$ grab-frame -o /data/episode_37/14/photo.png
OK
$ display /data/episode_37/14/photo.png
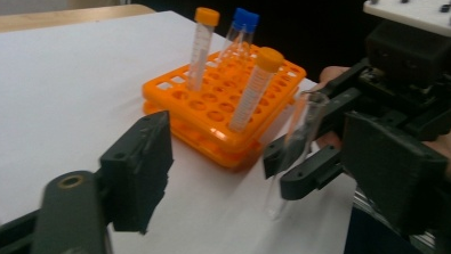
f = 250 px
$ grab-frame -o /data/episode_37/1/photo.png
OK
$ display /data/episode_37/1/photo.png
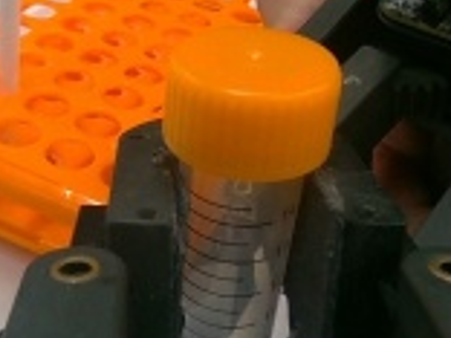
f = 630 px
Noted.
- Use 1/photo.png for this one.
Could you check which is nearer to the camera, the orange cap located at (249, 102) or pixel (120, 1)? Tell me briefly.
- Should be the orange cap located at (249, 102).
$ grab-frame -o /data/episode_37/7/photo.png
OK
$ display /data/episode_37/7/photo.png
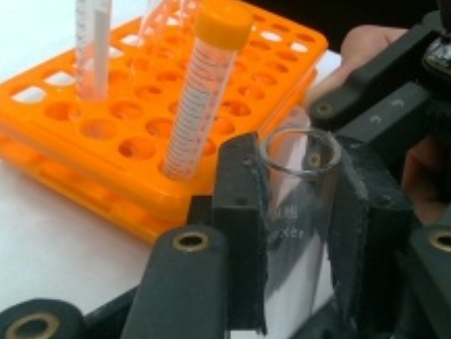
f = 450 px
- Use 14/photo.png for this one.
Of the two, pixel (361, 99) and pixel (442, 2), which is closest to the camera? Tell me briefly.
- Pixel (442, 2) is closer.
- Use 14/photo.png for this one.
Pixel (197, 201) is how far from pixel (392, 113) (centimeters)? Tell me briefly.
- I get 16.9 cm.
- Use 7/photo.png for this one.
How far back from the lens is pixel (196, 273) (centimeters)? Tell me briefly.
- It's roughly 6.5 cm from the lens.
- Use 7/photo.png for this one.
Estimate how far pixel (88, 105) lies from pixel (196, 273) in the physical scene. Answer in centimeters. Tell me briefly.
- About 19.2 cm apart.
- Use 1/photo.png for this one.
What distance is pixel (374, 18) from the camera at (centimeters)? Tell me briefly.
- Roughly 15.4 cm from the viewpoint.
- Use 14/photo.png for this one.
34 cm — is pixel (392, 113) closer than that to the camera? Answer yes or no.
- yes
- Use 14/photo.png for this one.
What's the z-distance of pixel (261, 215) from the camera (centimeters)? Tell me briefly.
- That's 23.1 cm.
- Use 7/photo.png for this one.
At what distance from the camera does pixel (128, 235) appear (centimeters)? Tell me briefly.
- I'd say 24.2 cm.
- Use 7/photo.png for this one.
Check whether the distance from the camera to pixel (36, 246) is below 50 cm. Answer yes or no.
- yes
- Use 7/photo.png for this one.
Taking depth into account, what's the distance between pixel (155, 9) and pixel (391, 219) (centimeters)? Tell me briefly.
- I'd say 22.4 cm.
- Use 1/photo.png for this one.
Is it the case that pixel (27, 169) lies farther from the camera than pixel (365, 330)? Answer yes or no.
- yes
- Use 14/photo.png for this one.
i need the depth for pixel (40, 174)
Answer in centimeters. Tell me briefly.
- Around 20.8 cm.
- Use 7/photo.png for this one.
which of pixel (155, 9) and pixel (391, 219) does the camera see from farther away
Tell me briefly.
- Pixel (155, 9), I'd say.
